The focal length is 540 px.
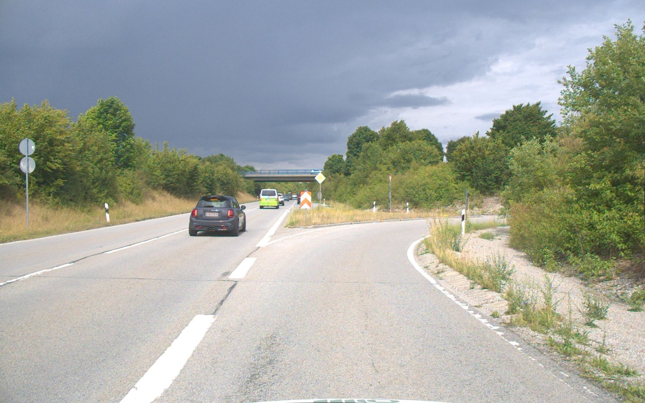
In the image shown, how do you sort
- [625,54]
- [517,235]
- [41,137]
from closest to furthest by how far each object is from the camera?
[625,54]
[517,235]
[41,137]

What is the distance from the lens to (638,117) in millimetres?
11024

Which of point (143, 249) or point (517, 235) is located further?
point (517, 235)

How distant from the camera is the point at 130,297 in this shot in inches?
312

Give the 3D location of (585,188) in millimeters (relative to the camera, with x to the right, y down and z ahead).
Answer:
(6073, -208, 12804)

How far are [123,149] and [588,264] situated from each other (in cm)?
3977

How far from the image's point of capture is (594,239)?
12.6m

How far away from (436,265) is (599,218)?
11.7 ft

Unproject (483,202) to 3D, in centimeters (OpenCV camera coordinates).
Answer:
(1371, 34, 4784)

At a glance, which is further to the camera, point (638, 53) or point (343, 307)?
point (638, 53)

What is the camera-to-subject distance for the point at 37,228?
2047 centimetres

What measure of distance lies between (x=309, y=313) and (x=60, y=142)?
27426 millimetres

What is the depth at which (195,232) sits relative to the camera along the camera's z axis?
1885cm

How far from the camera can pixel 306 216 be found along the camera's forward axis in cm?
2938

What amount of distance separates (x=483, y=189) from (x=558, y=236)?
36.8m

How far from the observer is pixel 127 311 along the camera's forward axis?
22.7ft

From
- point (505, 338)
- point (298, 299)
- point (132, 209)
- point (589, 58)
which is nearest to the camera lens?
point (505, 338)

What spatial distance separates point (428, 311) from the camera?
7103mm

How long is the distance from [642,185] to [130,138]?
4041cm

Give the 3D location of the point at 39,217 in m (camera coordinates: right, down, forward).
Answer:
(-13.70, 0.87, 25.73)

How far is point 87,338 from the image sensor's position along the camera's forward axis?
570cm

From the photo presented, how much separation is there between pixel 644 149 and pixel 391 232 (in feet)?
36.4

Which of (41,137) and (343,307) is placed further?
(41,137)
